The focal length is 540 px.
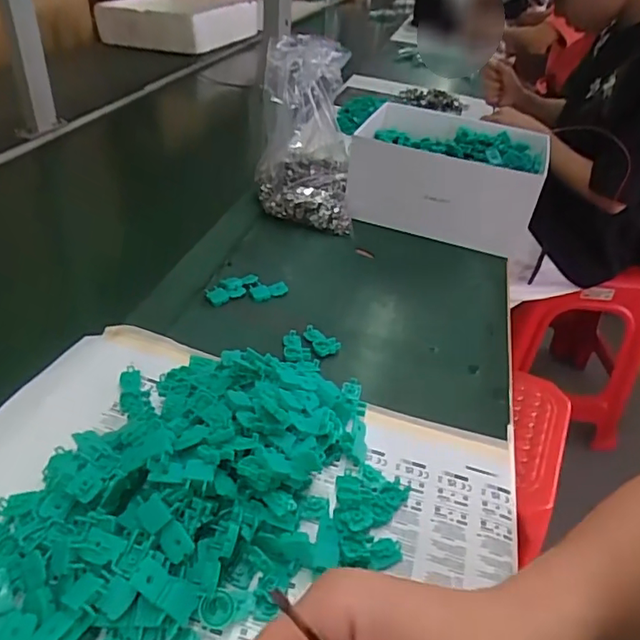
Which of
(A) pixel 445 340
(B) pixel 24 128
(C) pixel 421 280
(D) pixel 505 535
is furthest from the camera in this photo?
(B) pixel 24 128

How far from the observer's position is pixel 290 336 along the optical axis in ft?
1.822

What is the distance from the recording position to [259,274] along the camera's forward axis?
2.148 feet

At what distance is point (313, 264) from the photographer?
687 millimetres

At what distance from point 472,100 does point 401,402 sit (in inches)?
45.69

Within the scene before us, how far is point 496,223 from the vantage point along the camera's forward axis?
73.6 cm

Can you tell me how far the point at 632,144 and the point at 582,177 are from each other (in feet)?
0.366

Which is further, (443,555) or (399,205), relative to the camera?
(399,205)

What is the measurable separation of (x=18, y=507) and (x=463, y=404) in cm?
37.7

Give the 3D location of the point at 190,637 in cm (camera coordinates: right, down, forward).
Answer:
(-7.7, 19.0, 32.4)

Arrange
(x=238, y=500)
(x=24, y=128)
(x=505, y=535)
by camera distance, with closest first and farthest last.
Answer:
(x=238, y=500) → (x=505, y=535) → (x=24, y=128)

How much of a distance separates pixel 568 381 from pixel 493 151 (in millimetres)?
1048

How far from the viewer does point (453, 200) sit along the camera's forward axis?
0.724m

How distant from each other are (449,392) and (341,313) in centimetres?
14.5

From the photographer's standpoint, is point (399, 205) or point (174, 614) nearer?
point (174, 614)

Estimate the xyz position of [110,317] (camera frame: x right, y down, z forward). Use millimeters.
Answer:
(-468, -6, 1212)

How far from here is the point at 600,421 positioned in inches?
54.80

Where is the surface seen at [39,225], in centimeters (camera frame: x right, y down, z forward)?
(-54.4, -18.3, 105.2)

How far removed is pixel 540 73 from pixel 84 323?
198.5 cm

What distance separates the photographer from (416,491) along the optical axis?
427 mm

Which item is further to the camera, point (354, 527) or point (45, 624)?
point (354, 527)

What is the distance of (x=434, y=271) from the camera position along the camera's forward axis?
699 mm

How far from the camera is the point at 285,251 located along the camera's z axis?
70.0 cm
